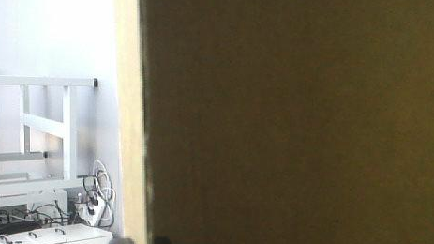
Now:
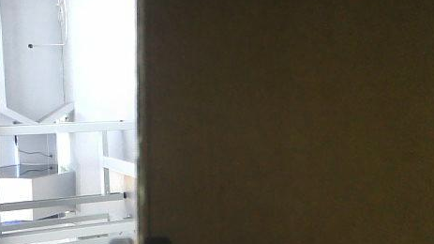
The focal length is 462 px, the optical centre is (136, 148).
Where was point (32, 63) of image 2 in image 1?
out of view
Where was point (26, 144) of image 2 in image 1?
out of view
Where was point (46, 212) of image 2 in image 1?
out of view
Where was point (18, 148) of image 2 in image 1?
out of view
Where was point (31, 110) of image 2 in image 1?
out of view
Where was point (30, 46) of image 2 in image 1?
out of view
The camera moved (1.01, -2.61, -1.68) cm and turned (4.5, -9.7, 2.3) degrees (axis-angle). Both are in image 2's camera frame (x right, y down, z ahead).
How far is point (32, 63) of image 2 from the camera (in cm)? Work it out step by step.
Match in image 1: out of view, so can't triangulate
Depth by eye ≈ 537.1 cm
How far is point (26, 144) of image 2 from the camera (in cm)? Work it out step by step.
Match in image 1: out of view, so can't triangulate
Depth by eye ≈ 564.6 cm
